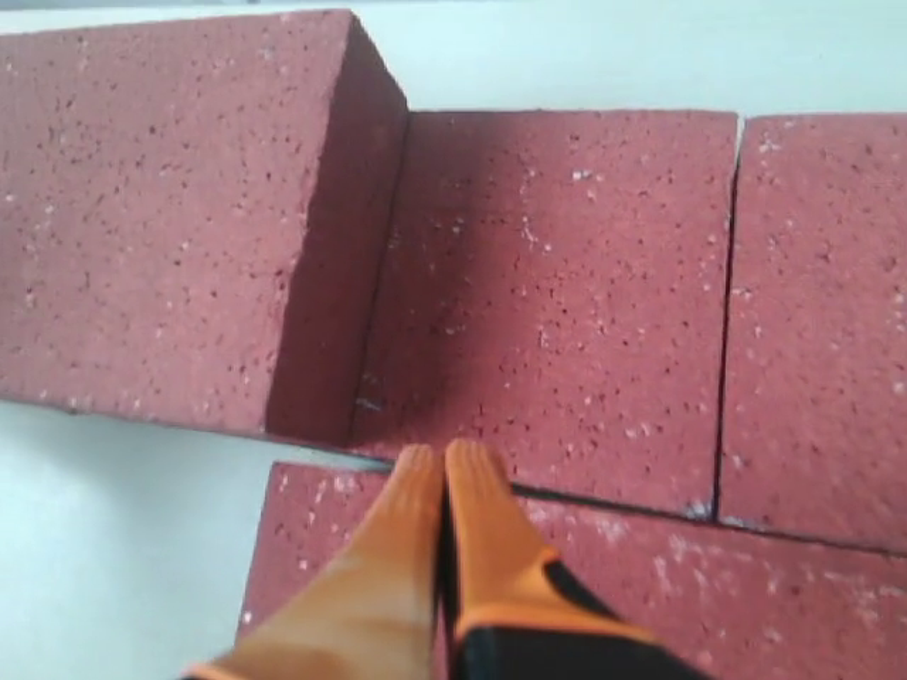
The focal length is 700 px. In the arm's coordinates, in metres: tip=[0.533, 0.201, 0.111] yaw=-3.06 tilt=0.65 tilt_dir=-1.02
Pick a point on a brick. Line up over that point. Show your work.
Brick: pixel (814, 466)
Spot straight below the gripper: (537, 485)
Gap right in the picture ≈ 0.071 m
Gap up in the picture ≈ 0.007 m
Picture right, in the arm's axes = (cos(yaw), sin(yaw)) = (cos(-3.06), sin(-3.06)) = (-0.997, -0.082)
Picture up, in the arm's axes = (-sin(yaw), cos(yaw)) = (0.082, -0.997)
Move = gap right × picture right + gap up × picture up = 0.071 × (-0.997, -0.082) + 0.007 × (0.082, -0.997) = (-0.070, -0.013) m
Target = tip + move = (0.533, 0.201) + (-0.070, -0.013) = (0.463, 0.188) m
Length of the move = √((-0.070)² + (-0.013)²) = 0.071 m
Lined up before moving (within 0.02 m)? 0.071 ≥ 0.02, so no
